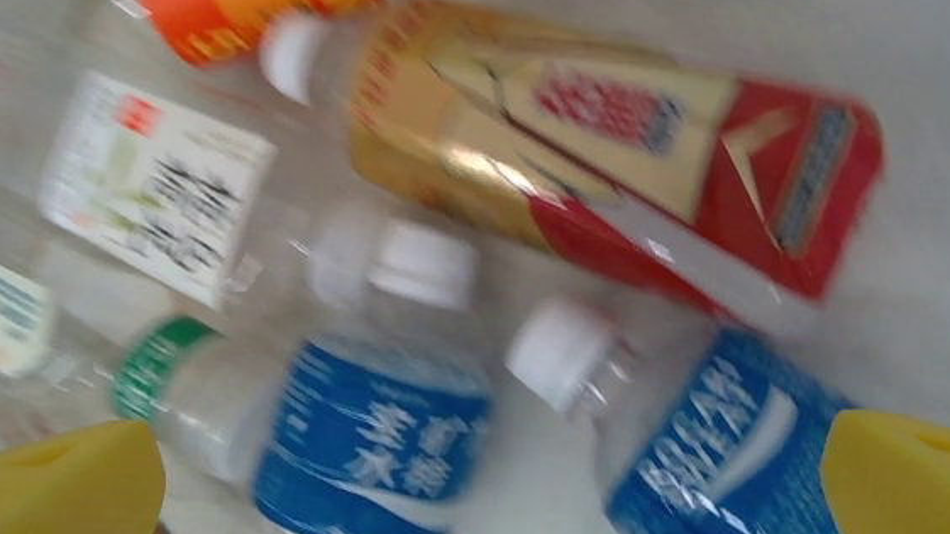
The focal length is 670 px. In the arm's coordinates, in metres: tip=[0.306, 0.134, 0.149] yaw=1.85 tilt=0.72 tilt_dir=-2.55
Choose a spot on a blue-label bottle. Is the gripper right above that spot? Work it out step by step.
Blue-label bottle: at (366, 445)
Spot straight below the gripper: (578, 399)
Error right in the image ≈ -0.054 m
Error up in the image ≈ -0.011 m
Image right, in the arm's axes = (cos(yaw), sin(yaw)) = (cos(1.85), sin(1.85)) = (-0.276, 0.961)
Image up, in the arm's axes = (-sin(yaw), cos(yaw)) = (-0.961, -0.276)
Move = error right · image right + error up · image up = -0.054 · (-0.276, 0.961) + (-0.011) · (-0.961, -0.276) = (0.025, -0.049) m
Goal = tip + move = (0.306, 0.134) + (0.025, -0.049) = (0.331, 0.085) m
Length of the move = √(0.025² + (-0.049)²) = 0.055 m
Lined up (within 0.02 m)? 0.055 ≥ 0.02, so no
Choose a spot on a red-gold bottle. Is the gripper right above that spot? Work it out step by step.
Red-gold bottle: at (624, 155)
Spot straight below the gripper: (578, 399)
Error right in the image ≈ 0.017 m
Error up in the image ≈ 0.060 m
Image right, in the arm's axes = (cos(yaw), sin(yaw)) = (cos(1.85), sin(1.85)) = (-0.276, 0.961)
Image up, in the arm's axes = (-sin(yaw), cos(yaw)) = (-0.961, -0.276)
Move = error right · image right + error up · image up = 0.017 · (-0.276, 0.961) + 0.060 · (-0.961, -0.276) = (-0.062, 0.000) m
Goal = tip + move = (0.306, 0.134) + (-0.062, 0.000) = (0.244, 0.134) m
Length of the move = √((-0.062)² + 0.000²) = 0.062 m
Lined up (within 0.02 m)? 0.062 ≥ 0.02, so no
